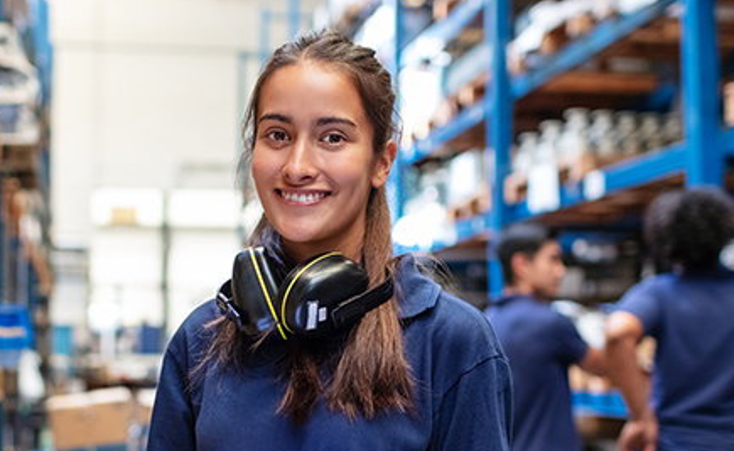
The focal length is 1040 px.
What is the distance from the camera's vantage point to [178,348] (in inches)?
61.7

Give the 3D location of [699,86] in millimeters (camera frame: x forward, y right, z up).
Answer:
(4353, 1343, 559)

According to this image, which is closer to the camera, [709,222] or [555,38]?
[709,222]

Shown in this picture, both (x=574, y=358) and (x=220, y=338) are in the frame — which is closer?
(x=220, y=338)

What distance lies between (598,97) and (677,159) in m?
3.04

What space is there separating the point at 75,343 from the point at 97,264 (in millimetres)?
1451

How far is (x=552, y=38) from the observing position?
19.5ft

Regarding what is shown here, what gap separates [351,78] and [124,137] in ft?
51.7

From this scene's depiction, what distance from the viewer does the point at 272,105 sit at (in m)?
1.50

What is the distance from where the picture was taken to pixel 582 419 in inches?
280

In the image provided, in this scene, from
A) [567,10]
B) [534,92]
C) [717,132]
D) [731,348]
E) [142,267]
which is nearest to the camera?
[731,348]

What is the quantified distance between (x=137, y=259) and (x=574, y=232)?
10416 millimetres

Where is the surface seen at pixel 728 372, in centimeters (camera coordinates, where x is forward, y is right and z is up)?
(344, 116, -48)

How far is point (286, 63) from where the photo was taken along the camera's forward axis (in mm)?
1513

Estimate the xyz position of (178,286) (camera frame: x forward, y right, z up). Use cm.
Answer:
(1650, -302, -97)

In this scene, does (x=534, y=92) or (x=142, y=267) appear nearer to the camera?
(x=534, y=92)

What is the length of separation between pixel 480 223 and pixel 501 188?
62 cm

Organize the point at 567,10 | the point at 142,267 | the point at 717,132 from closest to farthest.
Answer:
the point at 717,132 → the point at 567,10 → the point at 142,267

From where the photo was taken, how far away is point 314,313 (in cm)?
140

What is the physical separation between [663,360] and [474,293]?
605 cm

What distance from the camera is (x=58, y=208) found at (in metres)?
16.4

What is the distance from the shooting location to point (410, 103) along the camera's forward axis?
865 cm

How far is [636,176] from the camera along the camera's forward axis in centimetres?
492
